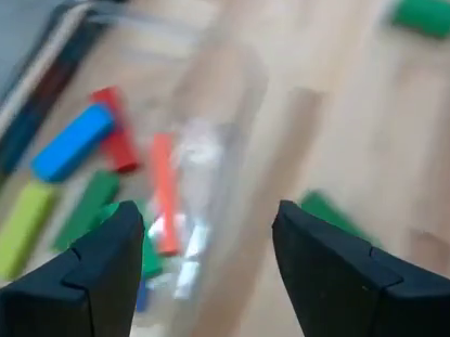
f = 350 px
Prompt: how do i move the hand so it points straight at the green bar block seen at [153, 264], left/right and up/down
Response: 2.7 centimeters to the left, then 10.9 centimeters down

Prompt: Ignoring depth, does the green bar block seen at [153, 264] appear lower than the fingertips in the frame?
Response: yes

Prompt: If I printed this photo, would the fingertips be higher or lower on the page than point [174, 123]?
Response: lower

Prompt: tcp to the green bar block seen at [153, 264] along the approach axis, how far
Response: 12.5 centimeters

